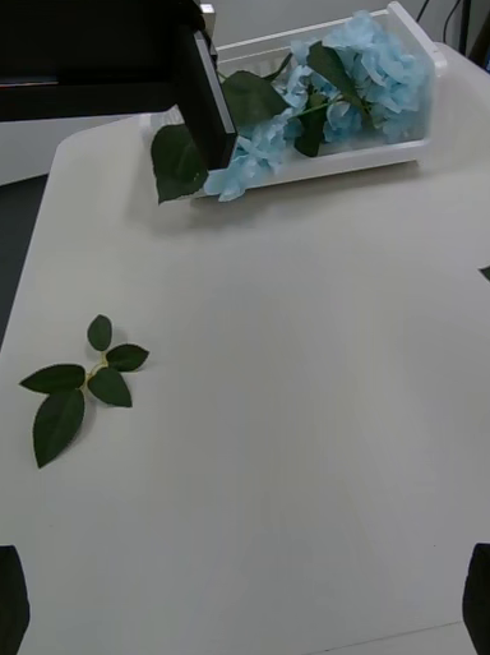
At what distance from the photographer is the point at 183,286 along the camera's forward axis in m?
0.566

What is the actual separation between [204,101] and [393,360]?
0.311 m

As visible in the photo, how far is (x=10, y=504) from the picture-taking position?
16.53 inches

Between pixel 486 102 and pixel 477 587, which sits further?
pixel 486 102

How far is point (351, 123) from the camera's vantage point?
672 millimetres

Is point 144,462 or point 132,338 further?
point 132,338

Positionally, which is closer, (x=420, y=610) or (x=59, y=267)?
(x=420, y=610)

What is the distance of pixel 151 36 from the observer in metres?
0.210

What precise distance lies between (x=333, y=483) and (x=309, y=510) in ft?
0.091

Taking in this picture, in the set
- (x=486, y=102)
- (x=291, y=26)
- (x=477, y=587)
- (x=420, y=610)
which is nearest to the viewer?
(x=477, y=587)

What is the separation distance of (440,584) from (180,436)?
22.2cm

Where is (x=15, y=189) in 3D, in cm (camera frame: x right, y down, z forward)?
(-118.8, -71.6, 254.2)

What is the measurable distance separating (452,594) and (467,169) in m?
0.490

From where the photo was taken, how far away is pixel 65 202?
74.9cm

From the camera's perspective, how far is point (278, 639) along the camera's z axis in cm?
32.0

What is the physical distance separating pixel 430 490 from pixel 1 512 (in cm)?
34.2

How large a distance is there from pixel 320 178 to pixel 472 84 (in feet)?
1.035

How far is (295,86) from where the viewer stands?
2.185ft

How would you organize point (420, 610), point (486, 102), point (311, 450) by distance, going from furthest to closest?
point (486, 102) > point (311, 450) > point (420, 610)

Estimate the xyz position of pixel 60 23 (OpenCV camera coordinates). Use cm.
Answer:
(-7.4, -12.2, 19.4)

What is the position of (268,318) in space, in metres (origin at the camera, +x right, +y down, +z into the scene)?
(0.024, -0.009, 0.508)

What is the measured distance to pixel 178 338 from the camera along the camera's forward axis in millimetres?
512

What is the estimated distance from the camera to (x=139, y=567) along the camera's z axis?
1.199 feet
